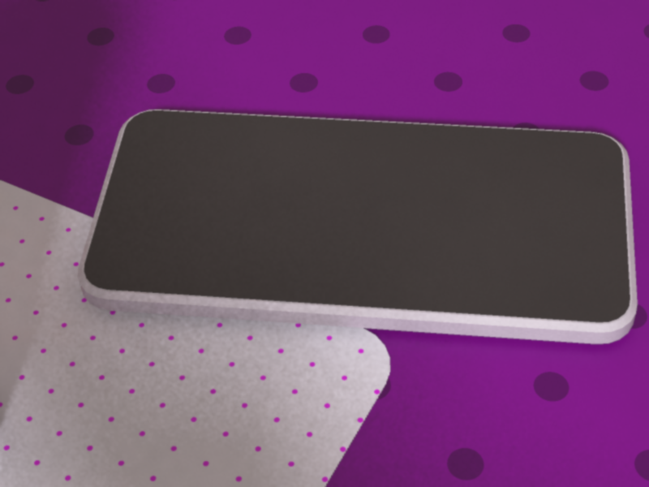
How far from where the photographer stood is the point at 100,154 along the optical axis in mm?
377

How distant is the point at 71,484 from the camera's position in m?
0.305

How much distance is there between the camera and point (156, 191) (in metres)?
0.355

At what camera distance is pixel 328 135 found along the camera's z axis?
36.6 cm

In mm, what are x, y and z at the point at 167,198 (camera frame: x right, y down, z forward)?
(-44, -13, 353)

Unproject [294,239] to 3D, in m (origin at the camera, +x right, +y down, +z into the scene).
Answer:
(-0.008, -0.001, 0.341)

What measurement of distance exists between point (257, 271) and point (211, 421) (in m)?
0.043

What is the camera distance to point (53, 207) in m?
0.363

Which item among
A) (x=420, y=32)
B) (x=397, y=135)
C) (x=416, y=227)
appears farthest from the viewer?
(x=420, y=32)

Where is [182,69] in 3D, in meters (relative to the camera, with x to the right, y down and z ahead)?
(-0.045, -0.055, 0.400)

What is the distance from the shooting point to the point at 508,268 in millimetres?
332

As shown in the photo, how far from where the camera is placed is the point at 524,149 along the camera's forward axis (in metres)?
0.360

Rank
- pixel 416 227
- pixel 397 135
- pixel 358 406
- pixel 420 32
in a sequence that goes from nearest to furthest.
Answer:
pixel 358 406, pixel 416 227, pixel 397 135, pixel 420 32

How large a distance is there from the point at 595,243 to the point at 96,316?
0.135 metres

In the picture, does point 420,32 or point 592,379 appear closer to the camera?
point 592,379

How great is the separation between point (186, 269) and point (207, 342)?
0.021m

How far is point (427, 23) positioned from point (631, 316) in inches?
5.24

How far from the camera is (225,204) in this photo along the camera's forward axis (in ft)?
1.150

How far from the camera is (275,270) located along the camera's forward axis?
33.5 cm

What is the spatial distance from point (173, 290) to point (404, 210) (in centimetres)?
6.7

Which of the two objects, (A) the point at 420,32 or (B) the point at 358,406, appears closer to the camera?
(B) the point at 358,406

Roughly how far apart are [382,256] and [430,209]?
0.070ft

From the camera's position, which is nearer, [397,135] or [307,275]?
[307,275]
